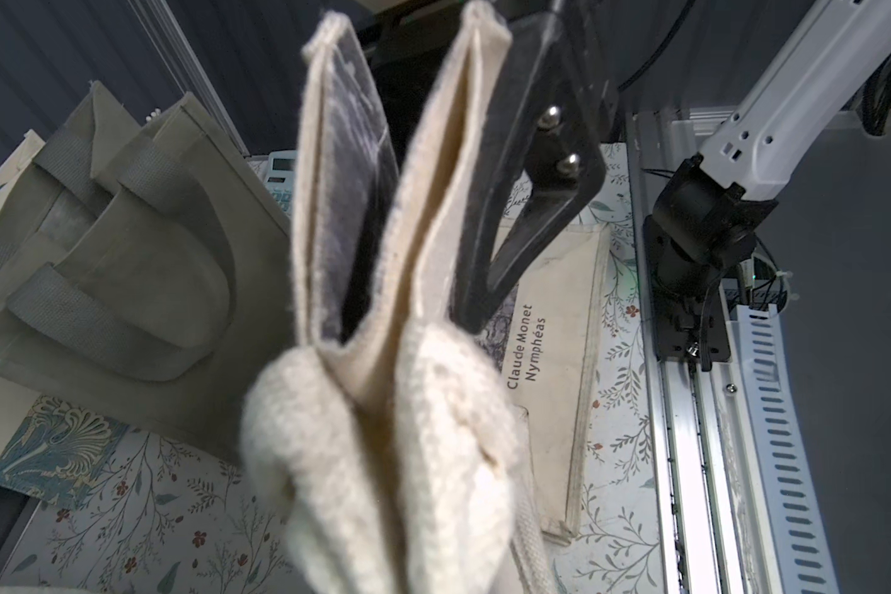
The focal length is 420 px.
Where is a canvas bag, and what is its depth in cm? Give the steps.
Position in the image: (125, 296)
Opposite edges: (81, 404), (213, 121)
Apparent size = sqrt((213 - 81)^2 + (404 - 121)^2) = 312 px
True size ≈ 25.2 cm
Distance = focal length * true size / apparent size = 420 * 25.2 / 312 = 33.9 cm
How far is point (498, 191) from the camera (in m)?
0.10
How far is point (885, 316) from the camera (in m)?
0.44
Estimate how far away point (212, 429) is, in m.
0.46
